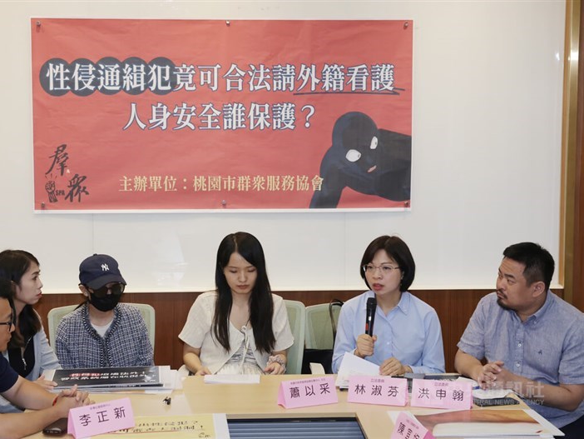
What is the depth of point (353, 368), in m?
2.695
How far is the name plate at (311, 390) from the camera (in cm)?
244.1
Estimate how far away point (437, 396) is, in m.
2.426
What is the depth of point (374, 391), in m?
2.477
